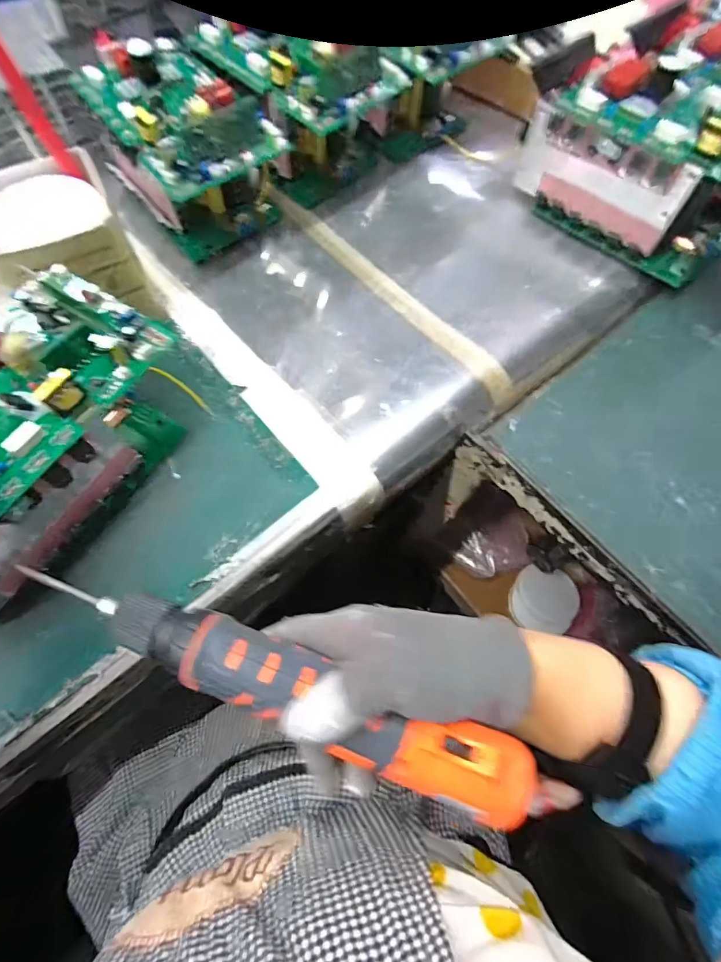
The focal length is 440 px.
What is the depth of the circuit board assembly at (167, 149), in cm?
46.6
